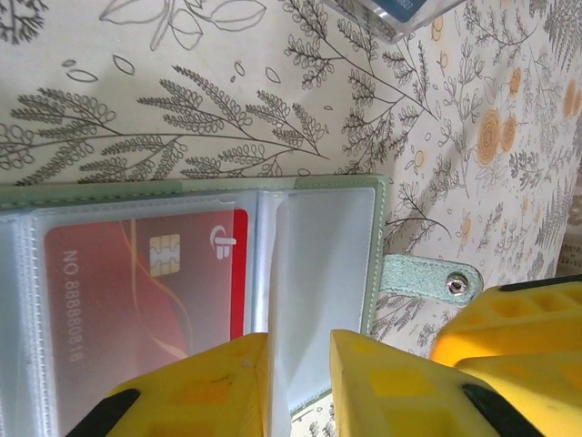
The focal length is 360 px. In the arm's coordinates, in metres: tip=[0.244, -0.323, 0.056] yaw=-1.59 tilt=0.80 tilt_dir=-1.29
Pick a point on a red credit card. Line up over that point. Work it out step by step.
Red credit card: pixel (136, 282)
Going straight down, the gripper lands at: (234, 310)
Error right in the picture ≈ -0.029 m
Error up in the picture ≈ 0.019 m
Picture right, in the arm's axes = (cos(yaw), sin(yaw)) = (cos(-1.59), sin(-1.59)) = (-0.019, -1.000)
Picture up, in the arm's axes = (-sin(yaw), cos(yaw)) = (1.000, -0.019)
Move = error right · picture right + error up · picture up = -0.029 · (-0.019, -1.000) + 0.019 · (1.000, -0.019) = (0.020, 0.029) m
Goal = tip + move = (0.244, -0.323) + (0.020, 0.029) = (0.264, -0.294) m
Distance to move = √(0.020² + 0.029²) = 0.035 m
Lined up before the move (within 0.02 m)? 0.035 ≥ 0.02, so no
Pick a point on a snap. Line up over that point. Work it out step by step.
Snap: pixel (456, 285)
Going straight down, the gripper lands at: (234, 310)
Error right in the picture ≈ 0.110 m
Error up in the picture ≈ -0.019 m, ignoring height (the point only appears above the landing spot because of the viewpoint)
Picture right, in the arm's axes = (cos(yaw), sin(yaw)) = (cos(-1.59), sin(-1.59)) = (-0.019, -1.000)
Picture up, in the arm's axes = (-sin(yaw), cos(yaw)) = (1.000, -0.019)
Move = error right · picture right + error up · picture up = 0.110 · (-0.019, -1.000) + (-0.019) · (1.000, -0.019) = (-0.021, -0.110) m
Goal = tip + move = (0.244, -0.323) + (-0.021, -0.110) = (0.223, -0.433) m
Distance to move = √((-0.021)² + (-0.110)²) = 0.112 m
Lined up before the move (within 0.02 m)? 0.112 ≥ 0.02, so no
